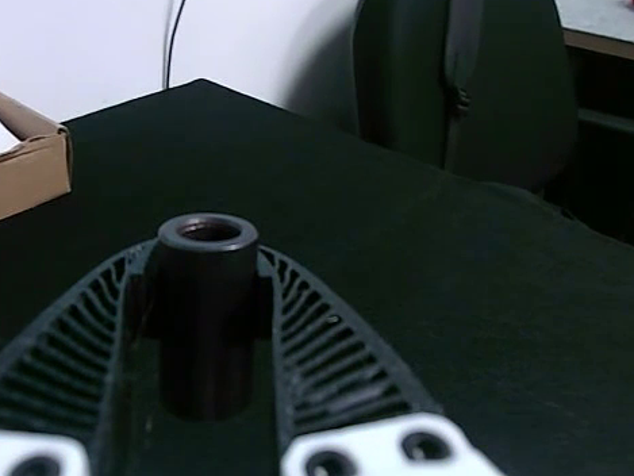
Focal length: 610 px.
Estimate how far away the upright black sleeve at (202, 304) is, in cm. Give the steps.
True size: about 4.2 cm
Edges: (202, 212), (202, 419)
Size in pixels = 419 - 212 = 207 px
Depth = focal length * true size / size in pixels = 610 * 4.2 / 207 = 12.4 cm
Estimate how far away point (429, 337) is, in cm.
32.7
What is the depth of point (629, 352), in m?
0.318
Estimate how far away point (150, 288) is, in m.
0.122
